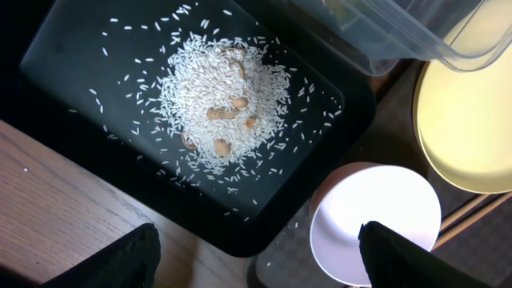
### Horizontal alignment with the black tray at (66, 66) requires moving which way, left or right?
left

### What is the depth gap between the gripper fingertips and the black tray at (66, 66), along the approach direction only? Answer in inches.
6.0

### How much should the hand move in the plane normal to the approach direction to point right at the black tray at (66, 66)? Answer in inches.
left: 6.4; up: 1.4

